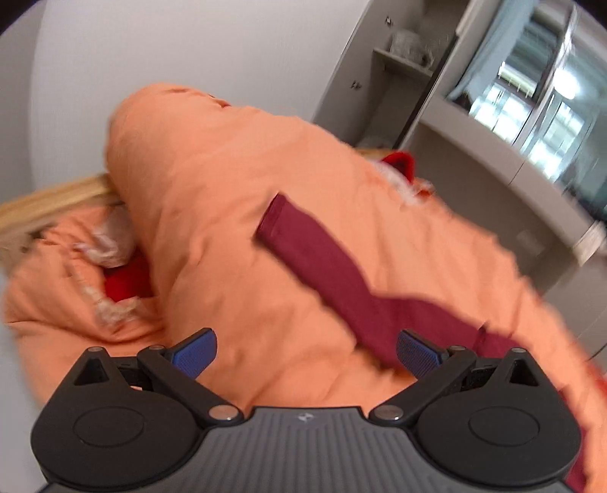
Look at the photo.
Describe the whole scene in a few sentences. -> A gripper with black fingers and blue tips reaches toward a large heap of orange bedding with a maroon cloth lying across it. Behind the bedding are a pale wall, an open cupboard or shelf unit, and bright windows or a glassy surface at the upper right. A piece of light wood shows at the left.
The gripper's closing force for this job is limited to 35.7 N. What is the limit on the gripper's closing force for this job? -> The closing force is limited to 35.7 N.
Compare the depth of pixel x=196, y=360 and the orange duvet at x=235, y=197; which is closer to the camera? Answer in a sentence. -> Comparing pixel x=196, y=360 with the orange duvet at x=235, y=197, the nearer to the camera is pixel x=196, y=360.
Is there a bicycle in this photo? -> No, there isn't.
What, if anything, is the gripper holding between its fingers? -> The gripper isn't holding anything between its fingers.
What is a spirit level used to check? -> A spirit level is used to check whether a surface is perfectly horizontal or vertical.
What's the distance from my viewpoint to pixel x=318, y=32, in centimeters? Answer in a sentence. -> From the look of it, pixel x=318, y=32 is 115.4 centimeters from the camera.
